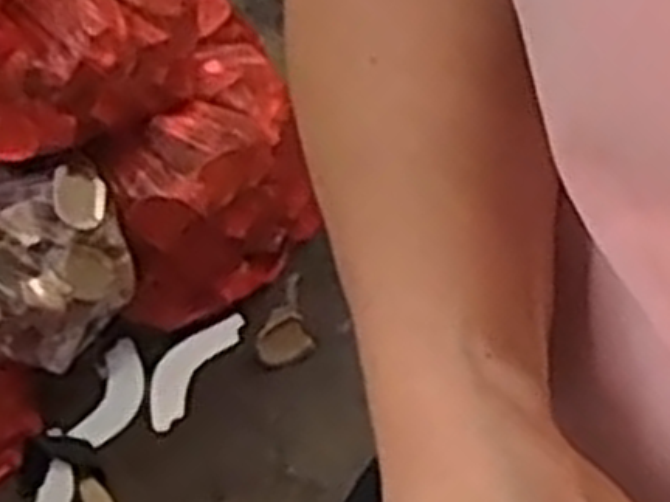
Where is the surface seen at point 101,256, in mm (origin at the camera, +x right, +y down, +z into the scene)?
(-196, 6, 1077)

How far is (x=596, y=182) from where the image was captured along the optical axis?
25.3 centimetres

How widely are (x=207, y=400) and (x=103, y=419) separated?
95 mm

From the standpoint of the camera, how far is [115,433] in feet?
3.781

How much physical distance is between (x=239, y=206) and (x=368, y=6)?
85.6cm

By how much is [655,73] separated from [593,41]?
0.016m

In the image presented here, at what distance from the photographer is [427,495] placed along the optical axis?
0.227 metres

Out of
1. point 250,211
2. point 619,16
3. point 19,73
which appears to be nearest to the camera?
point 619,16

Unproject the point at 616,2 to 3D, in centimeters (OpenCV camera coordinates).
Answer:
(5.0, -4.4, 21.5)

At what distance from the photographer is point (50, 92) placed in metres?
1.046

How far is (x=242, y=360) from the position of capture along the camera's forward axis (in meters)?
1.187

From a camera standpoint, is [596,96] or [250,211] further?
[250,211]

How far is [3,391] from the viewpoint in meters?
1.135

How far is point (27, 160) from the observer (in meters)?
1.048

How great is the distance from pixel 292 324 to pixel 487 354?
921 millimetres

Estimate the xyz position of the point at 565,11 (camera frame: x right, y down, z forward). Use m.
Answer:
(0.043, -0.045, 0.229)

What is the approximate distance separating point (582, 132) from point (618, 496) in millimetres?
73

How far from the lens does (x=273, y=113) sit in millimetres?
1207

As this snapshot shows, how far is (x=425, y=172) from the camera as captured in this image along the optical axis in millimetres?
275

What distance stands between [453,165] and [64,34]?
0.836 m

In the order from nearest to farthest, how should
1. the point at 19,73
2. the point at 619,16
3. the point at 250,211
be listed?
1. the point at 619,16
2. the point at 19,73
3. the point at 250,211

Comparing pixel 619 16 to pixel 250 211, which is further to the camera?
pixel 250 211

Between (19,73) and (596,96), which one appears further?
(19,73)
